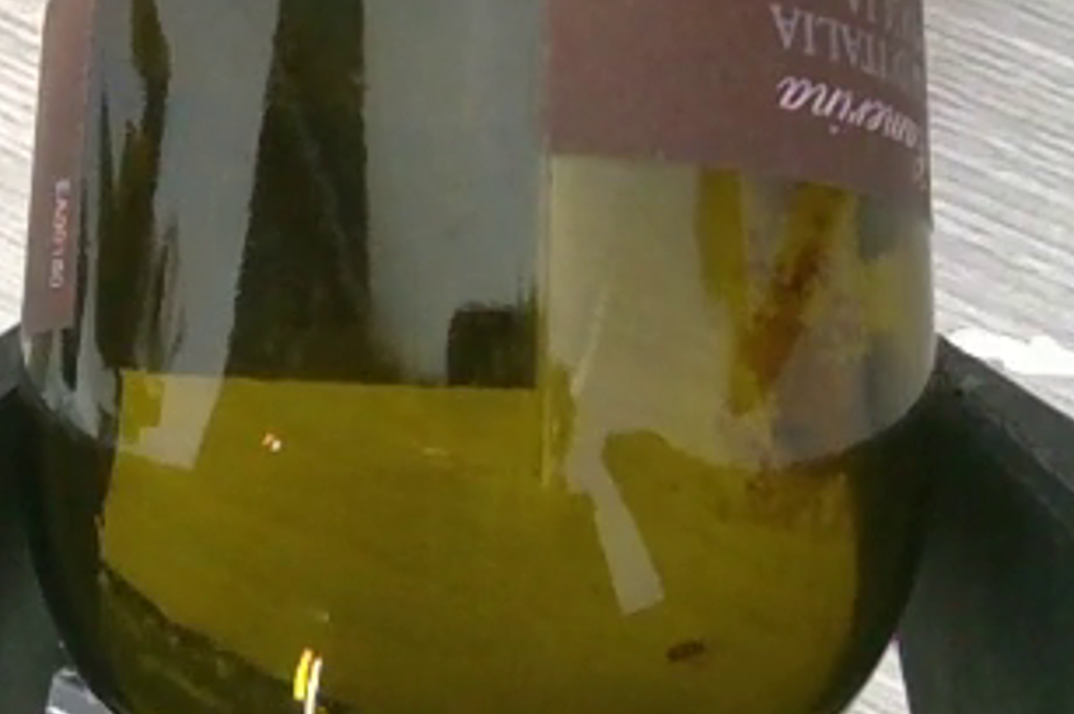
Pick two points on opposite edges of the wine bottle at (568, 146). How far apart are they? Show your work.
True size ≈ 6.7 cm
Edge pixels: (36, 146), (925, 146)
Apparent size = 925 - 36 = 889 px
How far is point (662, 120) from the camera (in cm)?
10.0
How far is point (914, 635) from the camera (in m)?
0.125
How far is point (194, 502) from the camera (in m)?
0.098
